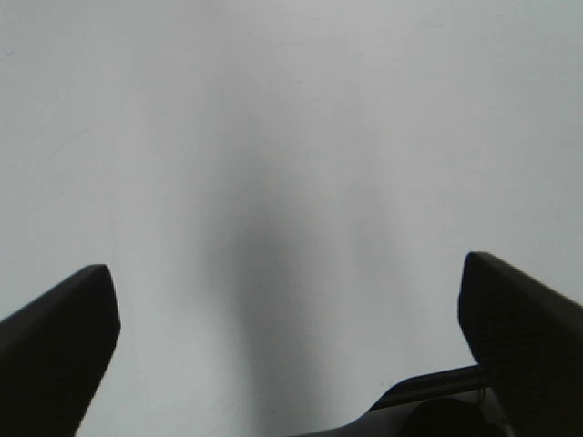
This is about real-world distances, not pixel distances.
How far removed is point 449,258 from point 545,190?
97 millimetres

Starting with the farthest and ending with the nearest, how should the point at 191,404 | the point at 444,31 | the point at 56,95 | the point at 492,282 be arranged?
the point at 444,31
the point at 56,95
the point at 191,404
the point at 492,282

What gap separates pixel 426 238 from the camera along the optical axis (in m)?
0.343

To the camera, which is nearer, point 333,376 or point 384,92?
point 333,376

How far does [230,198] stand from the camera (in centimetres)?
33.2

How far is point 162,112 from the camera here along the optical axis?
0.337 m

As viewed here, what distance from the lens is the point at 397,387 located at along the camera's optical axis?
32.5 cm

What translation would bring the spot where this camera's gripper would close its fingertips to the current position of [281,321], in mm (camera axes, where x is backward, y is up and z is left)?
(-202, -57, 6)

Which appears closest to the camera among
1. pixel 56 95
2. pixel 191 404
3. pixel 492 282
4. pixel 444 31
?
pixel 492 282

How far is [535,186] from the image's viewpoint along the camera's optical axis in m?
0.359

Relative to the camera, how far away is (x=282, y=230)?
33.3 centimetres

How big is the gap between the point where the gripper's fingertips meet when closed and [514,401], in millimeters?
55

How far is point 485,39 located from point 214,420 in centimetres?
35.9

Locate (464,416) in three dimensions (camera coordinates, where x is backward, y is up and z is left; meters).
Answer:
(-0.325, -0.156, -0.125)

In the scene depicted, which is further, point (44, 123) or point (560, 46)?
point (560, 46)

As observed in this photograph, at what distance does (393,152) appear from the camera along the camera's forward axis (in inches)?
13.83

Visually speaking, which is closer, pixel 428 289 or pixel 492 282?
pixel 492 282

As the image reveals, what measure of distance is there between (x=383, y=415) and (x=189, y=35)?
0.315 metres

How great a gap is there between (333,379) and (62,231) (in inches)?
8.53

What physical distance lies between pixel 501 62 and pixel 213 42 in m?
0.234

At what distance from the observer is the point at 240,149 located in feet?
1.112

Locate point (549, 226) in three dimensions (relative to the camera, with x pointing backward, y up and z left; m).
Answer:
(-0.355, -0.022, -0.203)

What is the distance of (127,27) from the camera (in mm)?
344

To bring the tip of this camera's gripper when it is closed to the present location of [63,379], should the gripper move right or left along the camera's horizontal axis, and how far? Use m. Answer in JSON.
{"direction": "left", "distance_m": 0.047}

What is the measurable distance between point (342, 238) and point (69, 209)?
0.196 m

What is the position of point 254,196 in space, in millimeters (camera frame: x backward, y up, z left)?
(-334, 2, 26)

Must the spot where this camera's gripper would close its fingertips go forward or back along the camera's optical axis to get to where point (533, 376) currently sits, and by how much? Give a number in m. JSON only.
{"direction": "back", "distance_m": 0.028}
